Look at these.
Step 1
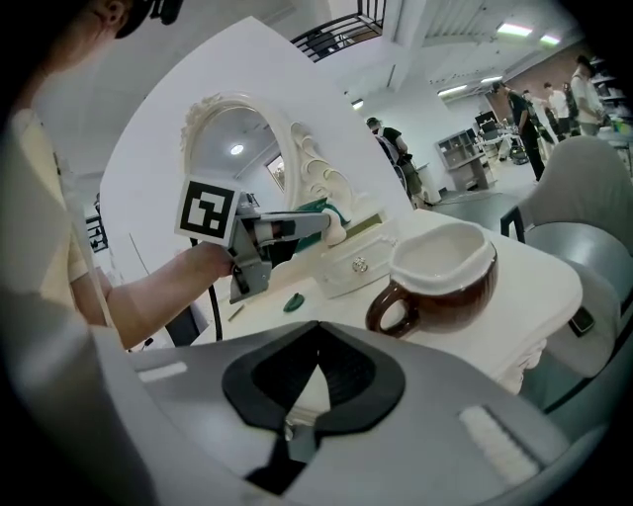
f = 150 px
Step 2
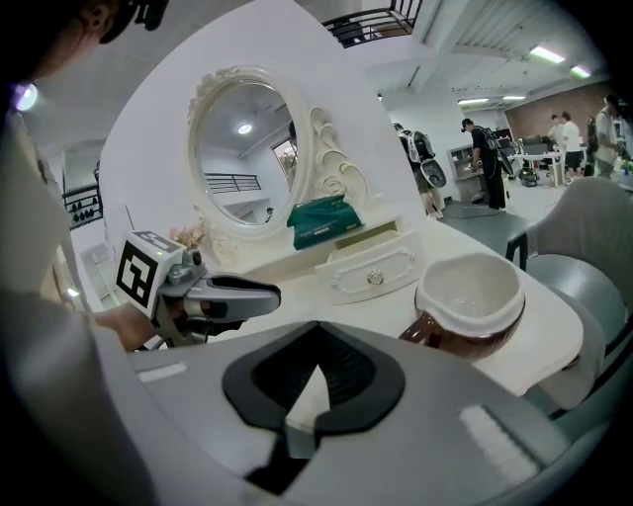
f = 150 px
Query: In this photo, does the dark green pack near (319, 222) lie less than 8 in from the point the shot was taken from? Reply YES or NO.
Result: NO
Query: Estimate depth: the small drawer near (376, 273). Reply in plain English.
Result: The small drawer near (376, 273) sits about 7.7 in away.
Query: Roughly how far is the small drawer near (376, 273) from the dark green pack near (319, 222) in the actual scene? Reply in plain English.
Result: 6.0 in
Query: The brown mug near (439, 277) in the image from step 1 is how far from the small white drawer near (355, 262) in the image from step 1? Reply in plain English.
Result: I get 5.7 in.
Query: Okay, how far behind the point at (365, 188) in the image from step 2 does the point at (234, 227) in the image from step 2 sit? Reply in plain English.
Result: I'd say 5.8 in.
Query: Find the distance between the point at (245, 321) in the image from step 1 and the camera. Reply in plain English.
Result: The camera is 15.5 in from the point at (245, 321) in the image from step 1.
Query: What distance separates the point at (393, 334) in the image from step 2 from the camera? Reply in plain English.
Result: It's 6.0 in away.
